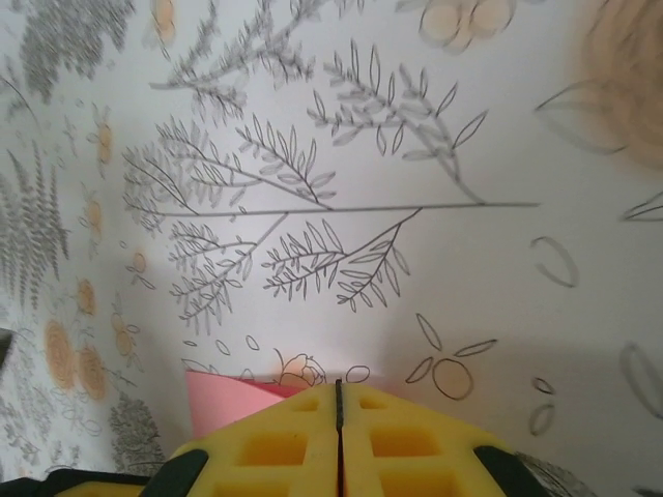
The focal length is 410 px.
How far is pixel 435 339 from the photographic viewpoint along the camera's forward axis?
0.302 feet

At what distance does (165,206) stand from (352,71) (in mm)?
90

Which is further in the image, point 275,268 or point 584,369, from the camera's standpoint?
point 275,268

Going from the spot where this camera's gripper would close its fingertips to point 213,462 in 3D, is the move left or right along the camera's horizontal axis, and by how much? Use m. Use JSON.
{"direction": "left", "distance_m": 0.019}

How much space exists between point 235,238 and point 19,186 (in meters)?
0.198

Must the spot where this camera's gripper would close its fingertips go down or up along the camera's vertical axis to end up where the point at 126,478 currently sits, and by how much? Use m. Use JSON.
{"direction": "down", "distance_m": 0.054}

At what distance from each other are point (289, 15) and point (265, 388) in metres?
0.109

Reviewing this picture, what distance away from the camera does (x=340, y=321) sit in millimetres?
108

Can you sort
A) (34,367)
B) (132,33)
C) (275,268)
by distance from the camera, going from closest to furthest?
(275,268) → (132,33) → (34,367)

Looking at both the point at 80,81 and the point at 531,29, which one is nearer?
the point at 531,29

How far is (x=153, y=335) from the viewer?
16.5 centimetres

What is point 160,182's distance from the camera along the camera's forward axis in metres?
0.152

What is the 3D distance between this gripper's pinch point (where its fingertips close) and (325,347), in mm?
20

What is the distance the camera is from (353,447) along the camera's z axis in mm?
62

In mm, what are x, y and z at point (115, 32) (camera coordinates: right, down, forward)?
(-88, -87, 161)

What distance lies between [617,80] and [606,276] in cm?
3.4

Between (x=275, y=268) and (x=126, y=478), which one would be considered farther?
(x=126, y=478)

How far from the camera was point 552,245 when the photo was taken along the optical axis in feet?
0.250

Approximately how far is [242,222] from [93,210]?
10.3 centimetres

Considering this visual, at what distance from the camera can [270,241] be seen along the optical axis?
0.120 metres

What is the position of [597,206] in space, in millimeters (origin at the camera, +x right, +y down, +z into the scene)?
(47, -7, 71)

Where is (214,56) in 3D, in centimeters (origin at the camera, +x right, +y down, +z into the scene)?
(-3.8, -6.1, 12.7)

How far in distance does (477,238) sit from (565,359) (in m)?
0.028

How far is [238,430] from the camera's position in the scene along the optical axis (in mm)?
68

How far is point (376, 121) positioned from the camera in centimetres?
9.6

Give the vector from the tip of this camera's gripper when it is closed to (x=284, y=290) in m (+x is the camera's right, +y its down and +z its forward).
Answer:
(-0.016, -0.023, 0.025)

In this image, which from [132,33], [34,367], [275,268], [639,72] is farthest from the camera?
[34,367]
